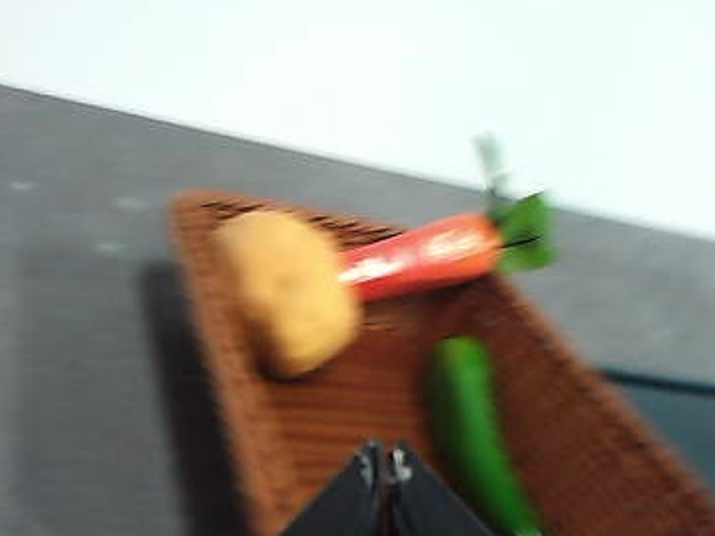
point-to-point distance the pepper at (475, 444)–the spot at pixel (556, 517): 0.05 m
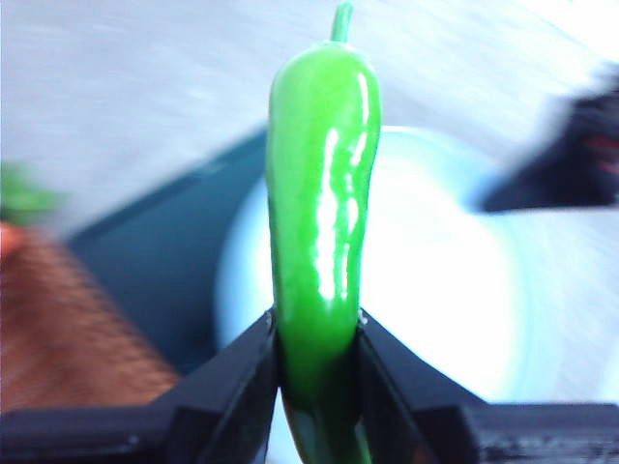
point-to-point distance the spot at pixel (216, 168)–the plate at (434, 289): 0.24 m
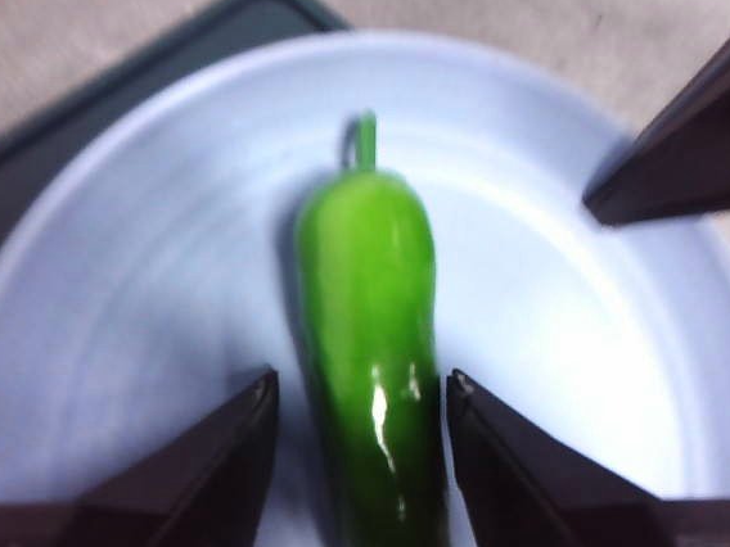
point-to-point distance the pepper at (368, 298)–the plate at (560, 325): 0.08 m
